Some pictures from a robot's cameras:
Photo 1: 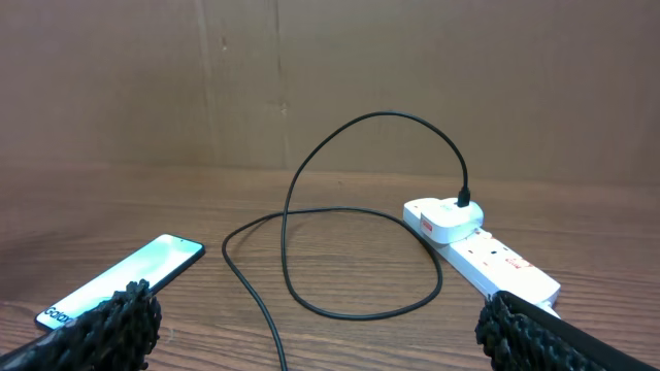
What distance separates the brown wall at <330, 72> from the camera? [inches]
22.6 inches.
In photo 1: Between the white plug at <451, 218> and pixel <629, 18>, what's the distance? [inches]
16.5 inches.
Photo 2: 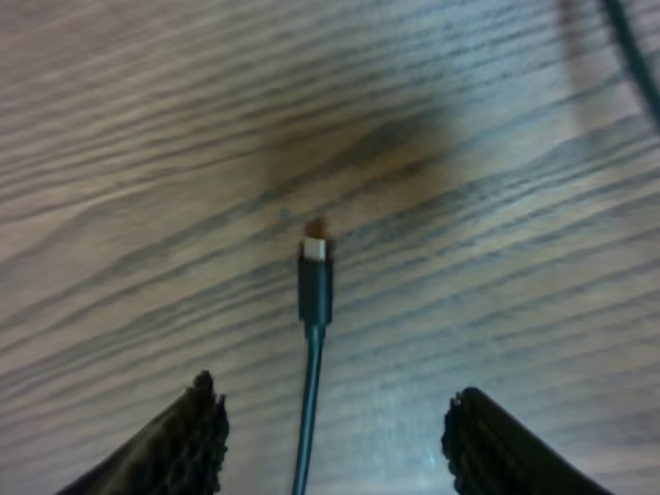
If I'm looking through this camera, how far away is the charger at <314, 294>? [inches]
5.6 inches.
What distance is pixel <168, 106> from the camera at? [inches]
5.4 inches.
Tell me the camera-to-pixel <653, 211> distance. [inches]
4.9 inches.
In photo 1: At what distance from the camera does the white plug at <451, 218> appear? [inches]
15.0 inches.
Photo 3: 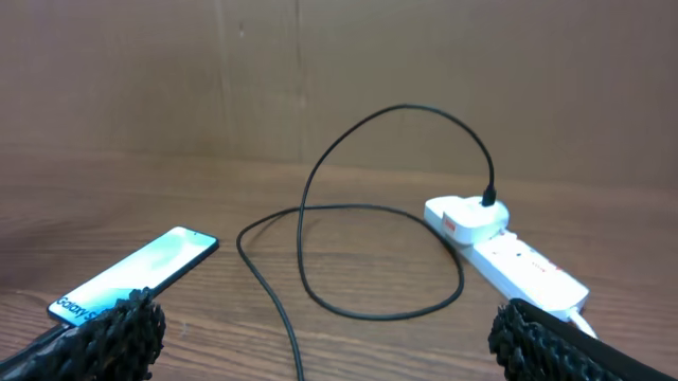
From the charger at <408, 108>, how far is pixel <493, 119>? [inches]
5.4 inches.
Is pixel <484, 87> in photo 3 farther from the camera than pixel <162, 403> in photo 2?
Yes.
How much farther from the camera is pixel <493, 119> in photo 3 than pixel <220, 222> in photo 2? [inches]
16.4 inches.
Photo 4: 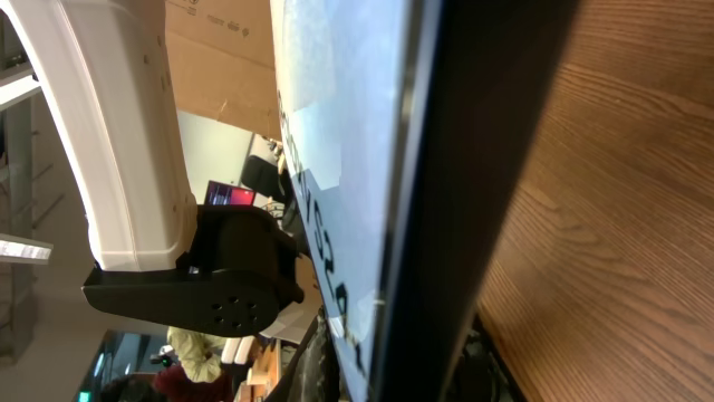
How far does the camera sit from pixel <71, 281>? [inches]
144.2 inches.
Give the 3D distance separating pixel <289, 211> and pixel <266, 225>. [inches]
119.7 inches.
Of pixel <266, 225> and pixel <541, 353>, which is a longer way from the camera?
Pixel <541, 353>.
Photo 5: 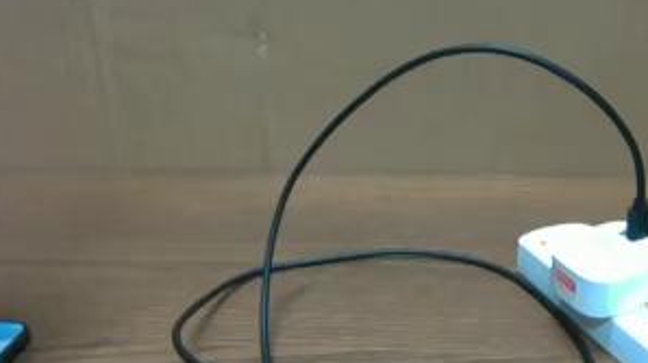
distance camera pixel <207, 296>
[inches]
18.6 inches.
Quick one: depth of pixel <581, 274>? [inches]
14.6 inches.
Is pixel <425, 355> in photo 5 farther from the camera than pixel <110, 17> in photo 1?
No.
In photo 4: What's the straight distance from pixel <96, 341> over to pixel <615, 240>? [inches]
178.6 inches.
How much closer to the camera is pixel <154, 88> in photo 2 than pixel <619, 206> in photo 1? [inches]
14.5 inches.
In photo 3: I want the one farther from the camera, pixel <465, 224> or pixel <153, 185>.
Pixel <153, 185>.
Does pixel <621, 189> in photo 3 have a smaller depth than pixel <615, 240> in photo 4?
No.
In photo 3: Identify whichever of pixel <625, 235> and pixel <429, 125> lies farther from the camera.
Pixel <429, 125>.
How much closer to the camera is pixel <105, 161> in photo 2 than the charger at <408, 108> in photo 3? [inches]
17.2 inches.
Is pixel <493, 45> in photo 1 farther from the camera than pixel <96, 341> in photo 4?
No.
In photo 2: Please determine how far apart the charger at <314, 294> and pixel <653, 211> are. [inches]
4.1 inches.
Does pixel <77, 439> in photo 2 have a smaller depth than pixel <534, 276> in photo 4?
Yes.
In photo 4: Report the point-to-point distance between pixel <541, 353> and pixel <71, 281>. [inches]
178.5 inches.
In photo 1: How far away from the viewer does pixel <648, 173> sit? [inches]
22.1 inches.
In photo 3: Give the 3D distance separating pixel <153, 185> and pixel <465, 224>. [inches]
19.2 inches.
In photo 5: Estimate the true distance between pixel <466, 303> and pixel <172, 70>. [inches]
13.7 inches.
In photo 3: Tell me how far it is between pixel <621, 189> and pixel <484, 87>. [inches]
11.0 inches.
